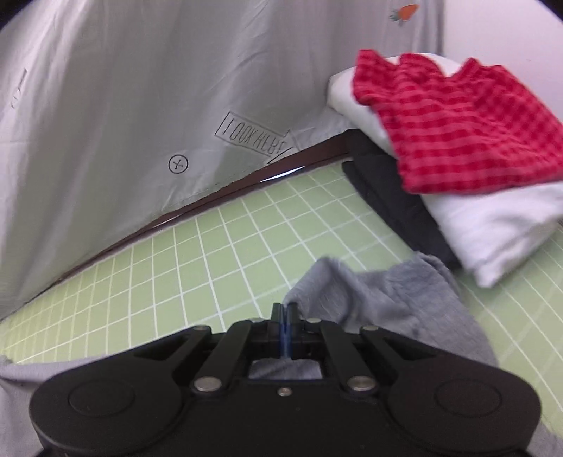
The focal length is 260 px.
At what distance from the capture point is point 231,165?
0.35 metres

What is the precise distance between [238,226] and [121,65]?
265 millimetres

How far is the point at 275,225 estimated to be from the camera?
1.102ft

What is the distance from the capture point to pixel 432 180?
18.2 cm

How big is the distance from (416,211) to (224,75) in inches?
10.72

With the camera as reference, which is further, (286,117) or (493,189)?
(286,117)

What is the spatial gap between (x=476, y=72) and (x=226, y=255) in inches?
15.24

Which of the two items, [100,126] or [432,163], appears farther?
[100,126]

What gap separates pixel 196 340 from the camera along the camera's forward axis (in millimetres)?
77

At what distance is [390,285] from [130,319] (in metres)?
0.29

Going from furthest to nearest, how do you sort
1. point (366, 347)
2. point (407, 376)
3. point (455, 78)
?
point (455, 78) → point (366, 347) → point (407, 376)

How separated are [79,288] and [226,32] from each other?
1.391ft

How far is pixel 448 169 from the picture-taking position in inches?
6.94

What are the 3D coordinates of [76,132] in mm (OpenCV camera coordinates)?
(-262, -138, 223)

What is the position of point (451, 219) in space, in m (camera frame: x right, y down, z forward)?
(0.137, -0.021, 0.189)

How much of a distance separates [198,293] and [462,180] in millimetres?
284

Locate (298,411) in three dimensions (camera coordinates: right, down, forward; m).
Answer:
(0.002, 0.035, 0.047)

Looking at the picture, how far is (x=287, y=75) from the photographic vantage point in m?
0.30

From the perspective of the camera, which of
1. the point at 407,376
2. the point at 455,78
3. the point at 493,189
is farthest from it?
the point at 455,78

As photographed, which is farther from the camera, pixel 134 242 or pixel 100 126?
pixel 134 242

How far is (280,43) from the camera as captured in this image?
0.853ft

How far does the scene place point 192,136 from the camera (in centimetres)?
30.8

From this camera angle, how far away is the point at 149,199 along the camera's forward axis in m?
0.34
